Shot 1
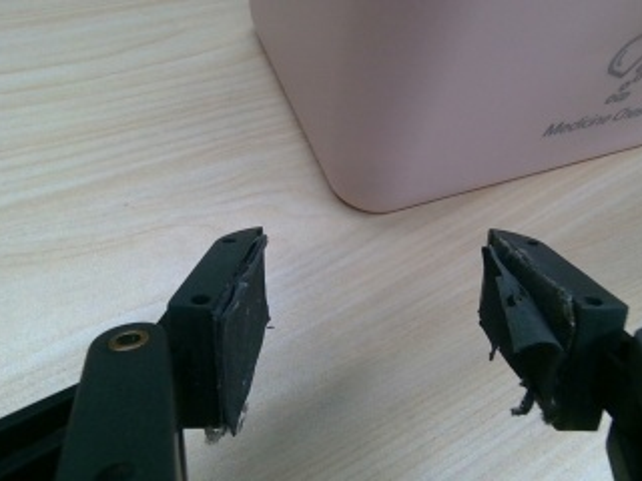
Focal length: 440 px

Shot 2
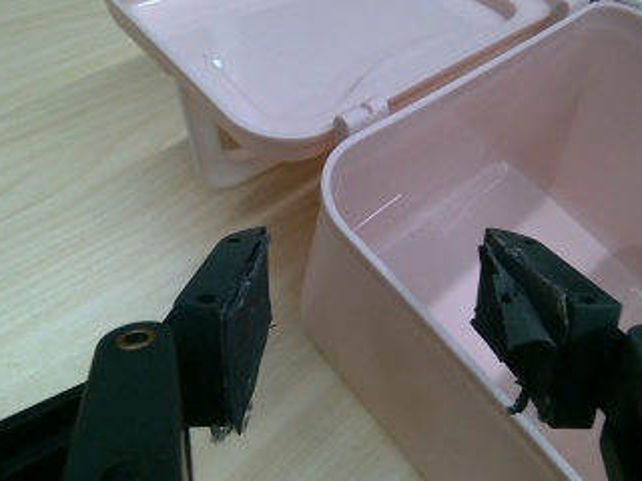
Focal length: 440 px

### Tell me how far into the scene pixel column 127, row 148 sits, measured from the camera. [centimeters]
28.5cm

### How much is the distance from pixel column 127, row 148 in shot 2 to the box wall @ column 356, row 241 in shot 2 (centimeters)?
21.4cm

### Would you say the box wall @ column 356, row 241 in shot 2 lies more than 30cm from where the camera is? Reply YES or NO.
NO

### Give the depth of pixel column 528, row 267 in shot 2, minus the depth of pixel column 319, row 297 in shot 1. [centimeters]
-7.1cm

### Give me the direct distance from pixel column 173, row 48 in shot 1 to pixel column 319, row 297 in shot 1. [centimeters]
15.3cm

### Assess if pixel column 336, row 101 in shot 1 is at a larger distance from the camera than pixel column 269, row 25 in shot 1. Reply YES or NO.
NO

